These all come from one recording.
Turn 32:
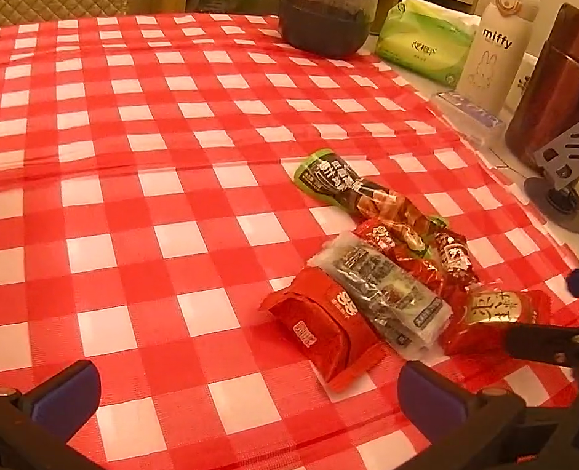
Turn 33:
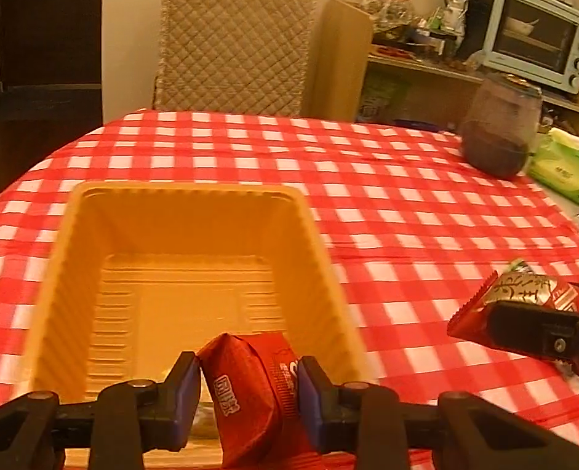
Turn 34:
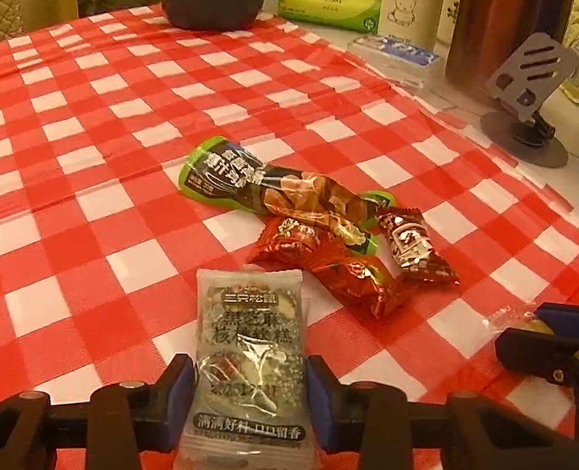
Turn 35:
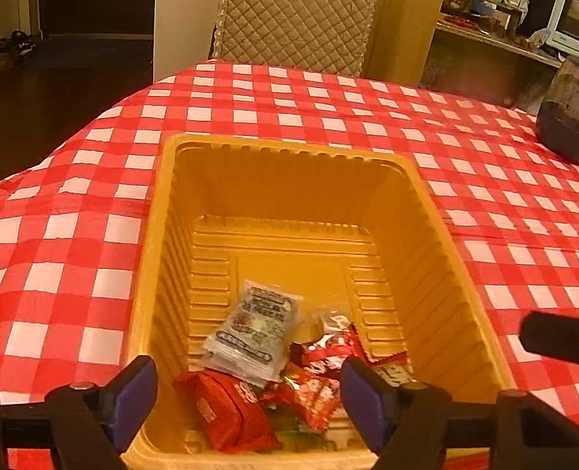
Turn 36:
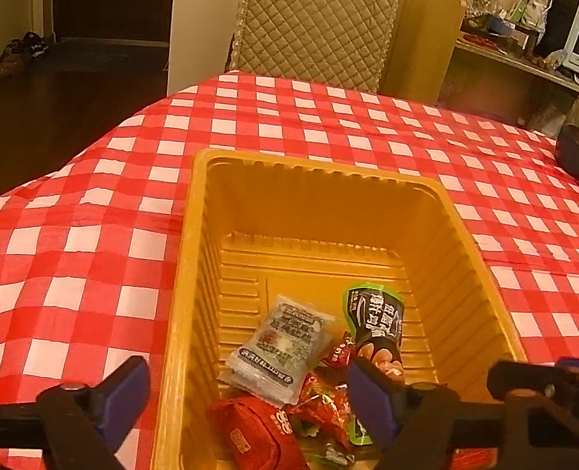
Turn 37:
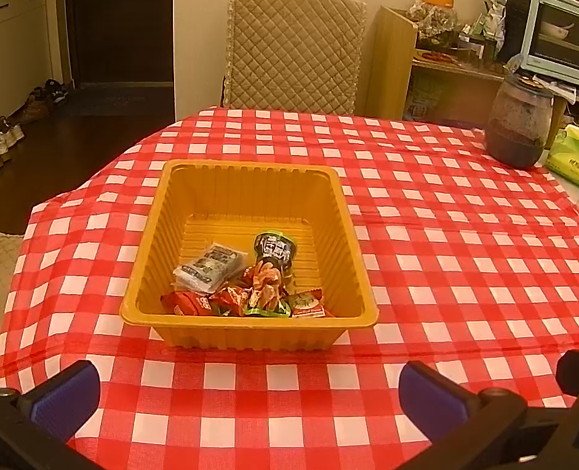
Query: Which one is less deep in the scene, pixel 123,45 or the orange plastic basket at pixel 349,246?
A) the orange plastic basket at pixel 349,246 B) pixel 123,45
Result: A) the orange plastic basket at pixel 349,246
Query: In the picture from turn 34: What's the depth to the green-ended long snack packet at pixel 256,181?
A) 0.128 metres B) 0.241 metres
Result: B) 0.241 metres
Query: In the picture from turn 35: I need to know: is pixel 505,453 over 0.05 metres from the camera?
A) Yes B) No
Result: A) Yes
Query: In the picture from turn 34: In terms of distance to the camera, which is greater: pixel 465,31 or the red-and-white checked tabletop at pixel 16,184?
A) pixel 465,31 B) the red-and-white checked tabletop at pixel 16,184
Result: A) pixel 465,31
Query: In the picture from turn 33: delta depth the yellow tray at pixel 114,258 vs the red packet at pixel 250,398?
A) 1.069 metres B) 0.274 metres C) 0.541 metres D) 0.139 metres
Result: B) 0.274 metres
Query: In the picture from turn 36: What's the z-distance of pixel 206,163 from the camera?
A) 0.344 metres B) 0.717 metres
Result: A) 0.344 metres
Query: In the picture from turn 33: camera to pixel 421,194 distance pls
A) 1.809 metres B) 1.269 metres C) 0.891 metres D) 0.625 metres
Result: D) 0.625 metres
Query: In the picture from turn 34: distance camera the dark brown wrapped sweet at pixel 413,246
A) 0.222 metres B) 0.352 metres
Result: A) 0.222 metres
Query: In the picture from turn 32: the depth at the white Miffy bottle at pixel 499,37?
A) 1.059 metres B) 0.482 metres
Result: B) 0.482 metres
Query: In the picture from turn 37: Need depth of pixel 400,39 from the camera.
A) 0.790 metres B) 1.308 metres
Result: B) 1.308 metres
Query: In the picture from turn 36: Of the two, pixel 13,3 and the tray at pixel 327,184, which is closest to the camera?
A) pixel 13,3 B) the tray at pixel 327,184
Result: B) the tray at pixel 327,184
